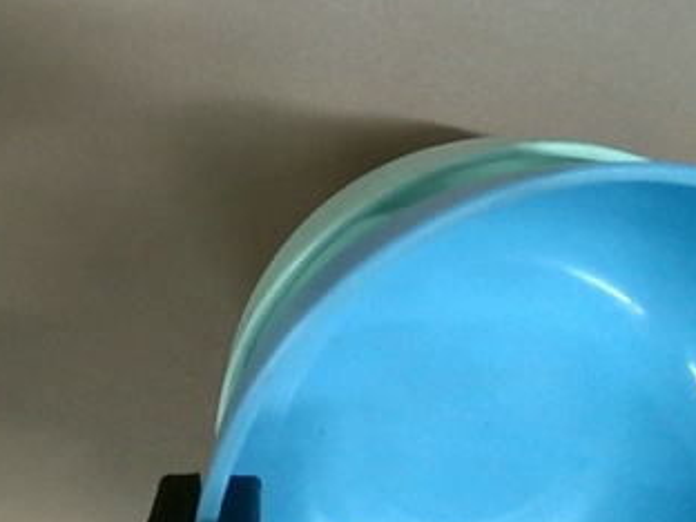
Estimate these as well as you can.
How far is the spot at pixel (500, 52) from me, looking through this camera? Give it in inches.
8.9 inches
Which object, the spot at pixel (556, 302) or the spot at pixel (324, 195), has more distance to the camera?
the spot at pixel (324, 195)
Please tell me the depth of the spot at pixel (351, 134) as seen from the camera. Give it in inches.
8.9 inches
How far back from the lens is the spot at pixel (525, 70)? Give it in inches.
9.0 inches
